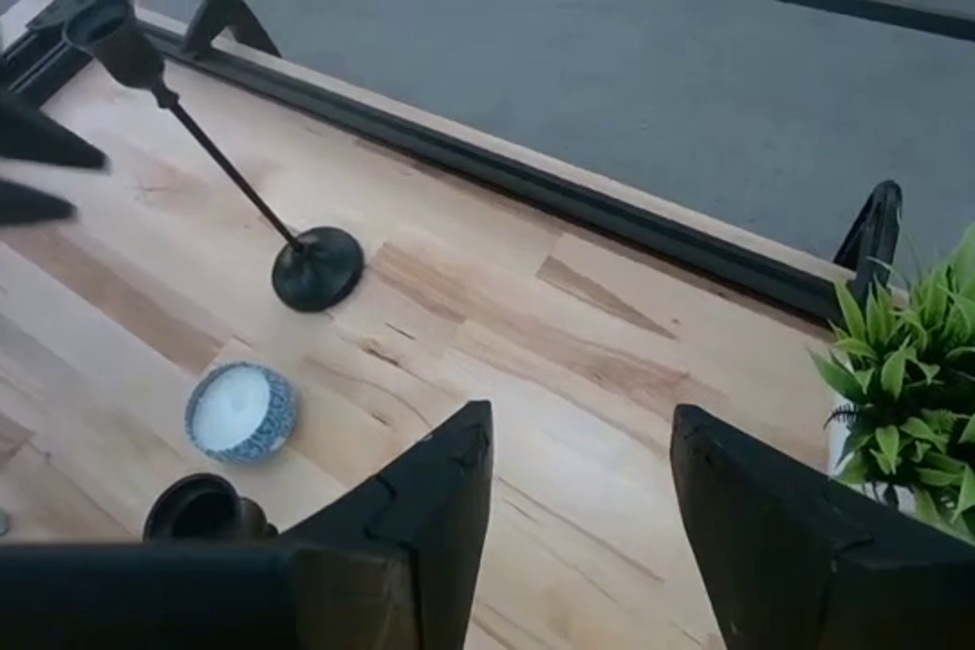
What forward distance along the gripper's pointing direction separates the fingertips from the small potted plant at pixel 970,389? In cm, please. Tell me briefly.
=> 8.7 cm from the fingertips.
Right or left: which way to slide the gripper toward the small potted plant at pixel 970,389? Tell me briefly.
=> Right for the small potted plant at pixel 970,389.
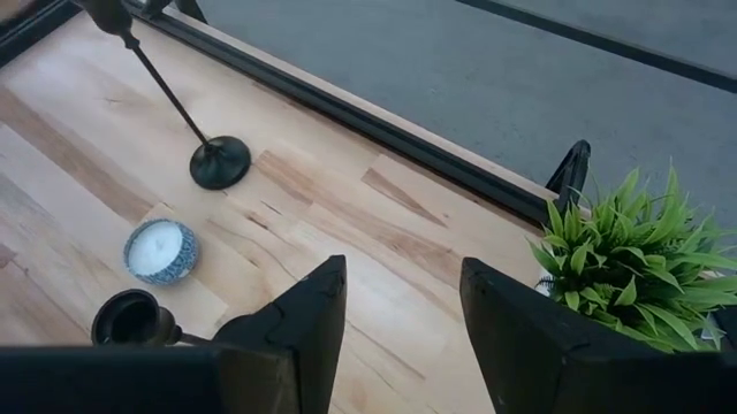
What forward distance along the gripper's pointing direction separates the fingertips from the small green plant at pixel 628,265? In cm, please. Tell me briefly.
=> 9.0 cm from the fingertips.
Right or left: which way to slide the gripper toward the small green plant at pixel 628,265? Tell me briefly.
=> Right for the small green plant at pixel 628,265.
